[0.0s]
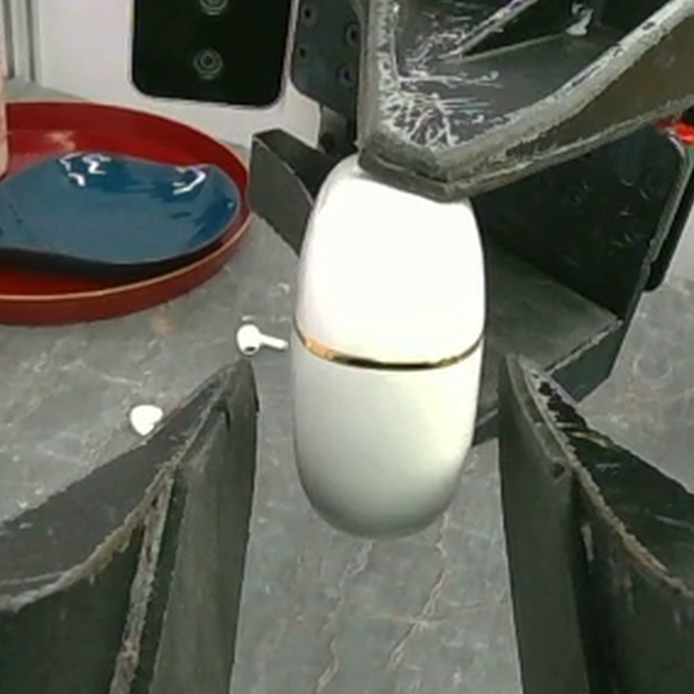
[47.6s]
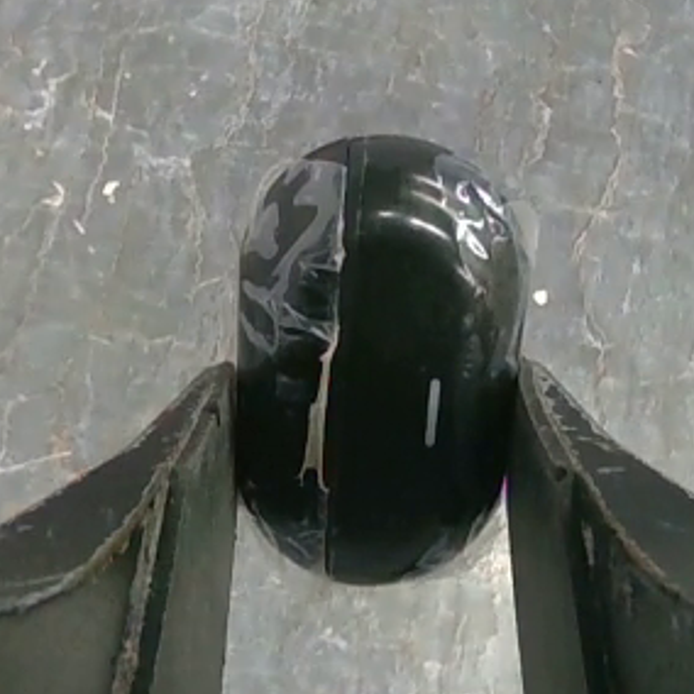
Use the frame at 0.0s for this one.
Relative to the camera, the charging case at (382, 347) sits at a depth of 10.8 centimeters.
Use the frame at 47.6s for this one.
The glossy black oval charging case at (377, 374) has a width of 3.8 centimeters.
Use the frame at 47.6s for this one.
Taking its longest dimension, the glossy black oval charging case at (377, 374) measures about 6.3 centimeters.
